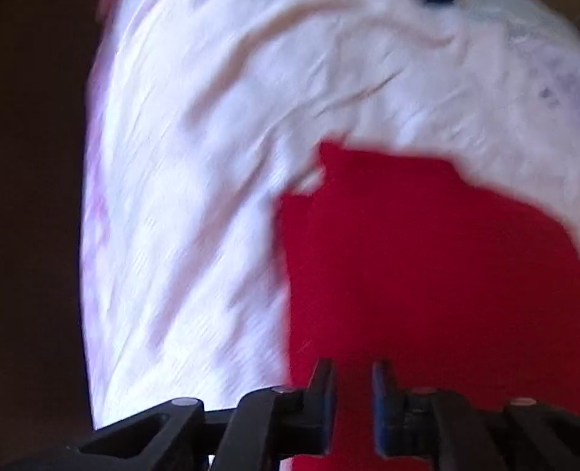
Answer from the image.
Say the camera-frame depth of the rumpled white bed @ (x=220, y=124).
The rumpled white bed @ (x=220, y=124) sits about 304 mm away.
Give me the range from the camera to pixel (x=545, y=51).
It's 763 mm away.
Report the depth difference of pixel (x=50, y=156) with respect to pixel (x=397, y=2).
It's 294 mm farther away.
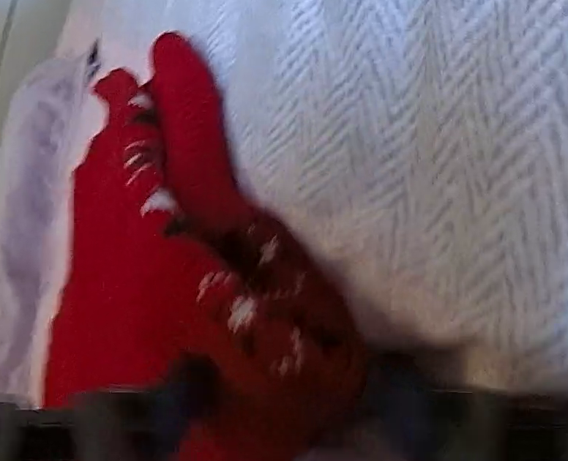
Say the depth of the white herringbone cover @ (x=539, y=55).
The white herringbone cover @ (x=539, y=55) sits about 109 mm away.
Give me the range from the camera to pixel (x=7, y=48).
It's 2019 mm away.
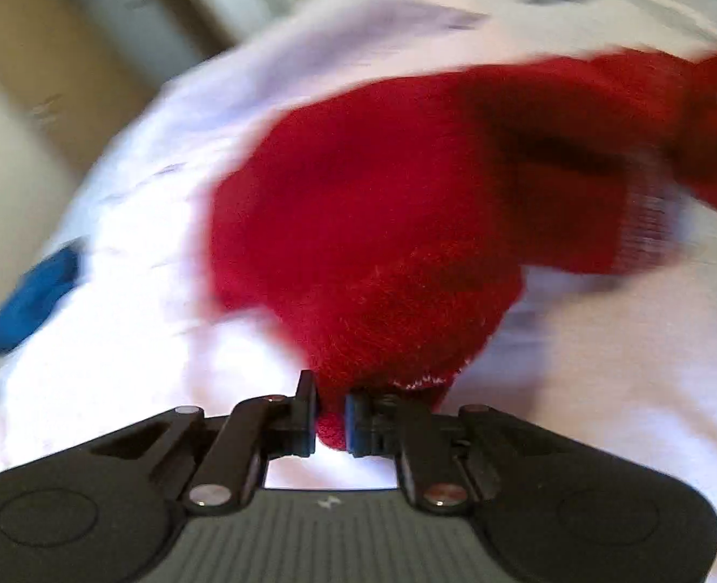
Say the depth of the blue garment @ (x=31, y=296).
The blue garment @ (x=31, y=296) sits about 545 mm away.
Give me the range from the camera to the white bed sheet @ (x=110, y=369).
It's 333 mm away.
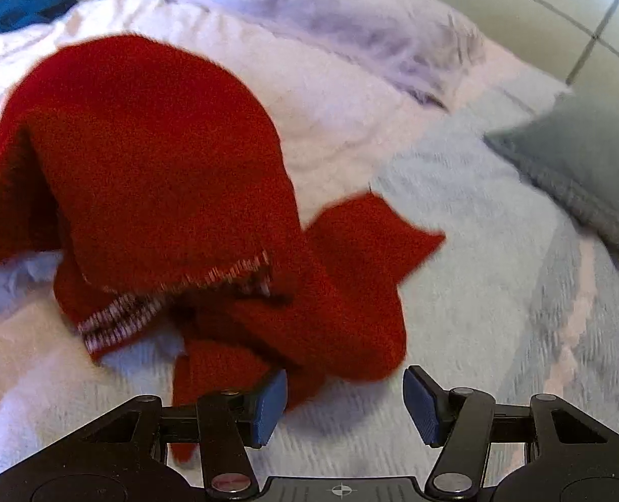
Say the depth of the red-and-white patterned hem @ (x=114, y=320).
The red-and-white patterned hem @ (x=114, y=320) sits about 219 mm away.
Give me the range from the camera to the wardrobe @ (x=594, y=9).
It's 1134 mm away.
